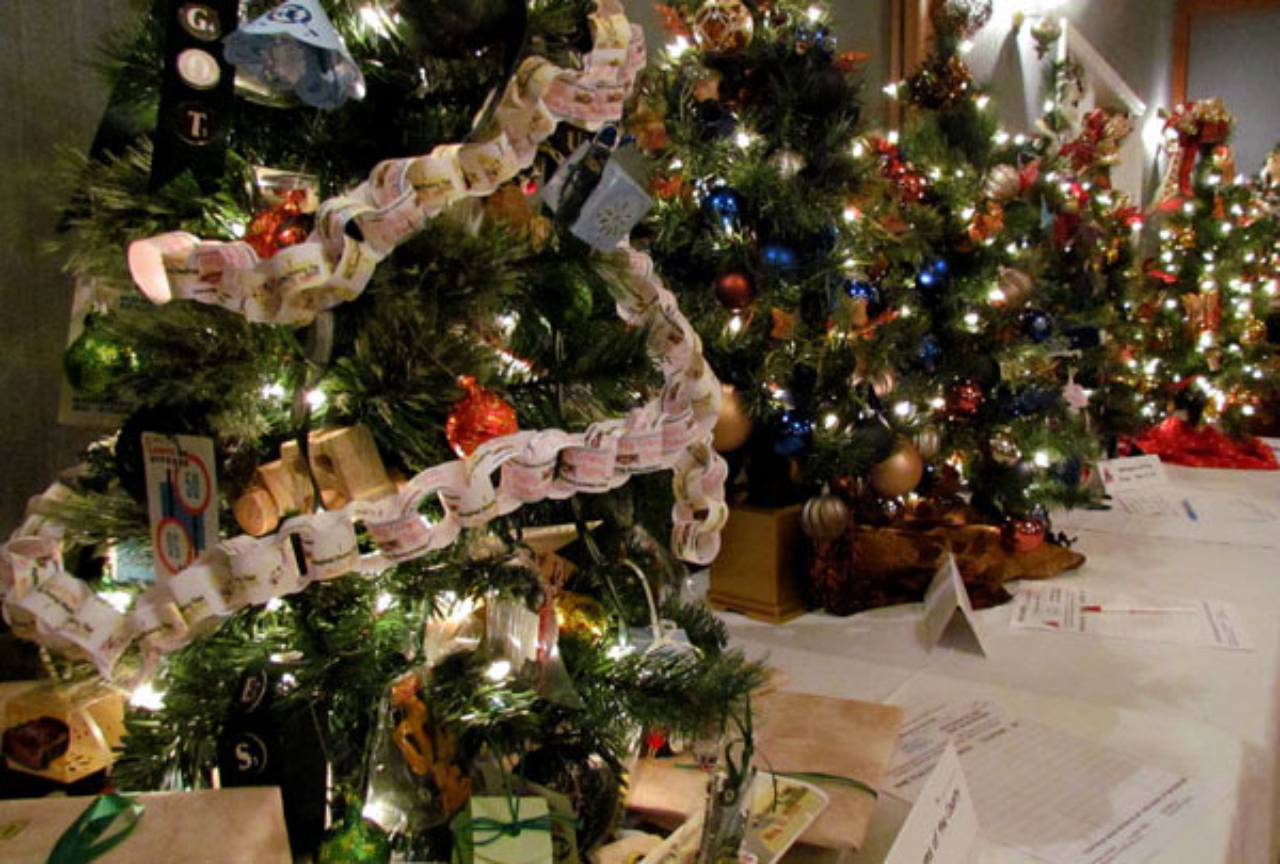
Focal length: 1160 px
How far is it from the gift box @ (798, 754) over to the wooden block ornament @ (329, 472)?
around 51.1 cm

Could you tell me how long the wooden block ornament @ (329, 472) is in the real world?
around 10.0 cm

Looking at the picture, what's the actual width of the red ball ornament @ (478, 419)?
around 4.7 cm

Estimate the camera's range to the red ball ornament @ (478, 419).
around 77.2 cm

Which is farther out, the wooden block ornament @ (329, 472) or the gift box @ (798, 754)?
the gift box

